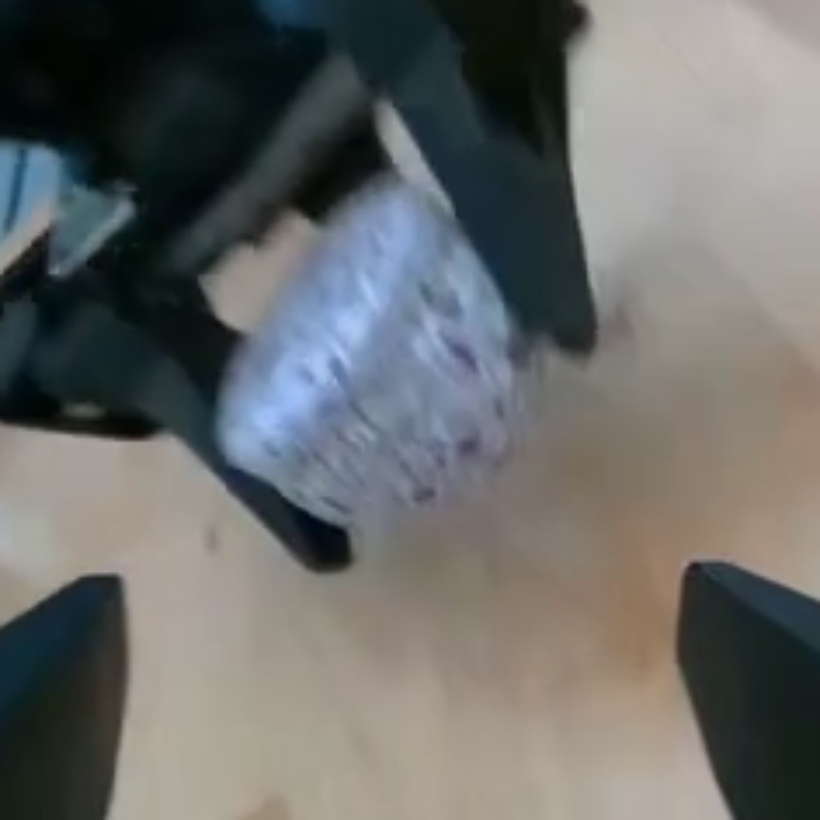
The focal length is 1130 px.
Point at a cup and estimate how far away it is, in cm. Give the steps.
Position in the image: (380, 397)
Opposite edges: (295, 505), (474, 253)
Size in the image = sqrt((474 - 295)**2 + (505 - 253)**2) = 309 px
Real size ~ 5.9 cm
Depth = focal length * real size / size in the image = 1130 * 5.9 / 309 = 21.6 cm
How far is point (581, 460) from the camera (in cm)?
26.5
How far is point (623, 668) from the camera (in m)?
0.222
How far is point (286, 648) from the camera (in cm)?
29.8
